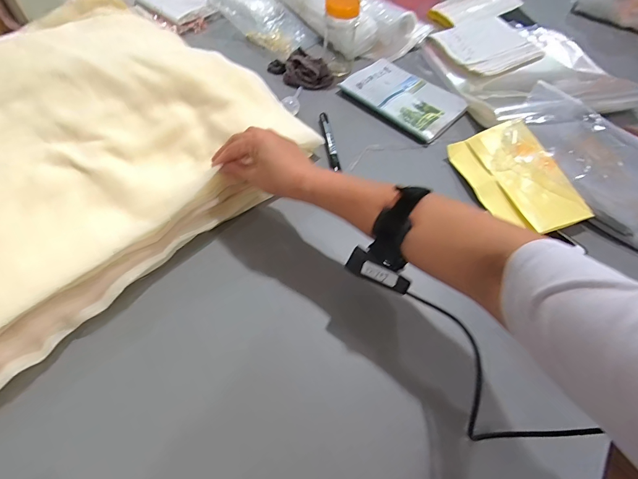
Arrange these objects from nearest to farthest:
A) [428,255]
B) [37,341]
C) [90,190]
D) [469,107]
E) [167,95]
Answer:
1. [428,255]
2. [37,341]
3. [90,190]
4. [167,95]
5. [469,107]

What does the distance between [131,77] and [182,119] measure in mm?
108

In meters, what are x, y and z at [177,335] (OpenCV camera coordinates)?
(-0.160, 0.109, 0.414)

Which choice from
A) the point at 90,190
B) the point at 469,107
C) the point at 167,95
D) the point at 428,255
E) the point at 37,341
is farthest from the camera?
the point at 469,107

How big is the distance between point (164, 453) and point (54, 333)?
6.97 inches

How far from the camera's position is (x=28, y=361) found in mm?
384

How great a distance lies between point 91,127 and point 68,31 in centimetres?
27.3

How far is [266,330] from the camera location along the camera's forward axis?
17.04 inches

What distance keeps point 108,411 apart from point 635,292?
1.509 feet

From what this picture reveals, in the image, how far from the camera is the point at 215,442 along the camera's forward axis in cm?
38.7

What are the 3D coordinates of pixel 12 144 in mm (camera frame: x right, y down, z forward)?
(-410, -127, 492)

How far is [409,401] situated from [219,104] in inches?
18.29

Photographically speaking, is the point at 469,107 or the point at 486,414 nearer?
the point at 486,414

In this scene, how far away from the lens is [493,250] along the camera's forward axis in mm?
315

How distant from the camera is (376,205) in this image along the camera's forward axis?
37.1 cm

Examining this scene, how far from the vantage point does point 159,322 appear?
1.383 ft

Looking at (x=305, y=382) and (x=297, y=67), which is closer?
(x=305, y=382)

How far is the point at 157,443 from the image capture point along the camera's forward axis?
1.218 ft

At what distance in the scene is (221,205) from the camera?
0.487 meters

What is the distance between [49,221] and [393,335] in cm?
42.9

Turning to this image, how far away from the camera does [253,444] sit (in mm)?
394

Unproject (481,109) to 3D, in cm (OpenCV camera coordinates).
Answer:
(28.7, -22.8, 63.2)

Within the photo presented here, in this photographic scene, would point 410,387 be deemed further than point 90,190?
No
